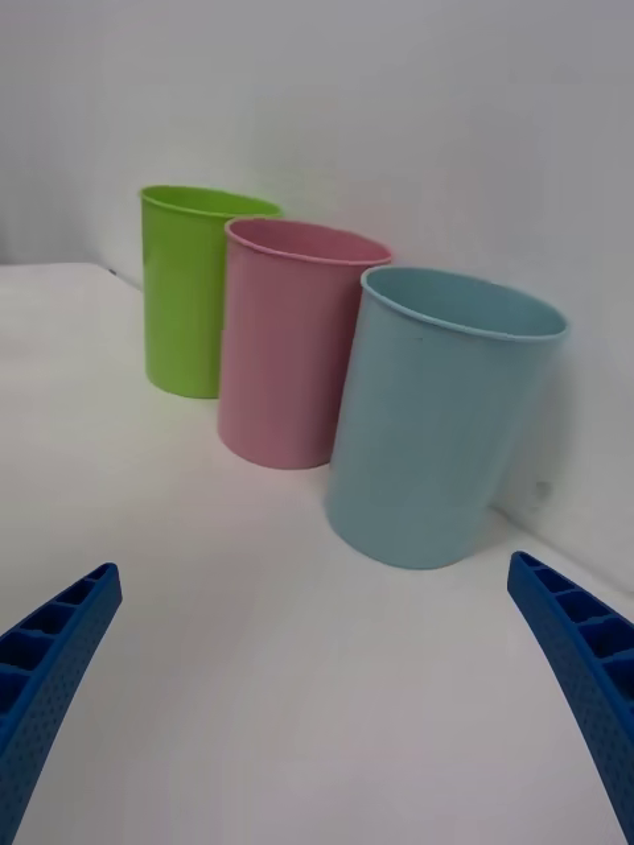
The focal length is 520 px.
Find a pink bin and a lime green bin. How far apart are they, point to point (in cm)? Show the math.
Pink bin: pixel (293, 350), depth ≈ 47.7 cm
Lime green bin: pixel (198, 291), depth ≈ 57.5 cm
Offset in the image plane ≈ 13.5 cm
Depth offset = 57.5 - 47.7 = 9.8 cm
Total distance = √(offset in the image plane² + depth offset²) = √(13.5² + 9.8²) = 16.7 cm
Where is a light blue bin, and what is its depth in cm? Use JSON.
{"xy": [441, 424], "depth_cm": 37.5}
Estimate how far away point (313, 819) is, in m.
0.278
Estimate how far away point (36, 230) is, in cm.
120.3
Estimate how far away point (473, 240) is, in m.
0.483
